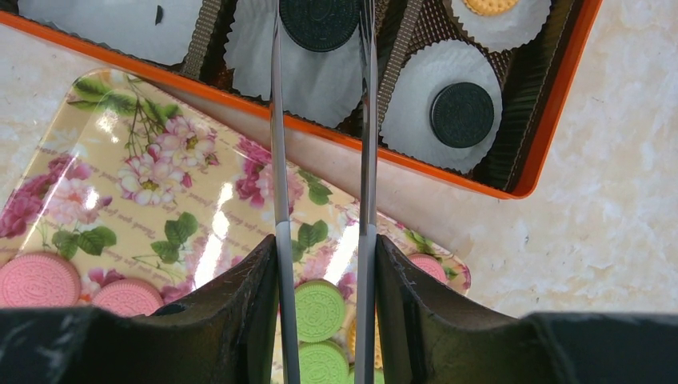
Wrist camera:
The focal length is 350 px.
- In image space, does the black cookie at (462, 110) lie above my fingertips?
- yes
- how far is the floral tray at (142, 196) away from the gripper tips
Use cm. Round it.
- 14 centimeters
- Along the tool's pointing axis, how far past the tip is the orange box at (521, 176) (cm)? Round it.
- 7 centimeters
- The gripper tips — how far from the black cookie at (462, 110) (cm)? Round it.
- 15 centimeters
